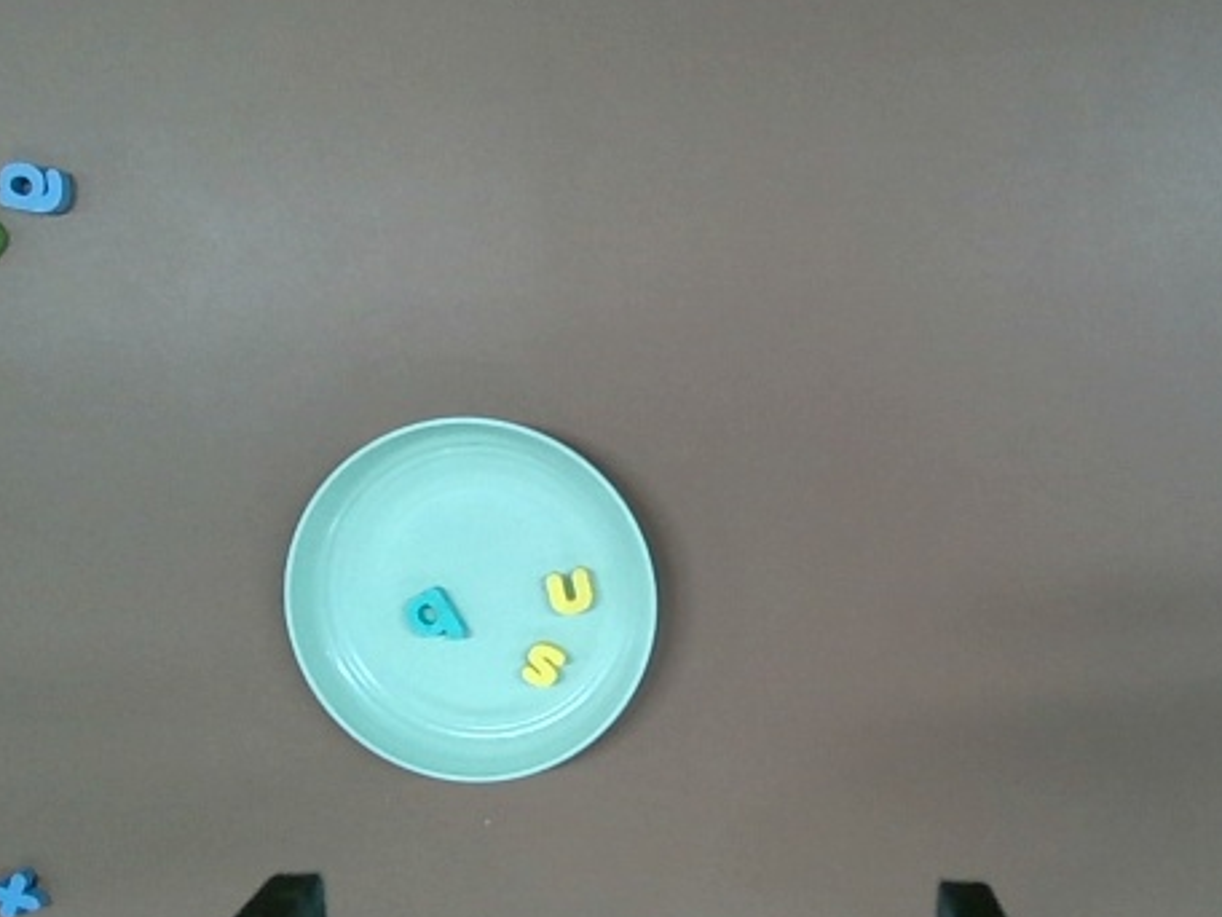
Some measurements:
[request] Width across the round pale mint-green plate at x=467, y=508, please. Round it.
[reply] approximately 8in
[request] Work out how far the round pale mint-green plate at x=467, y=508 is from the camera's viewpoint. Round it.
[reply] approximately 22in
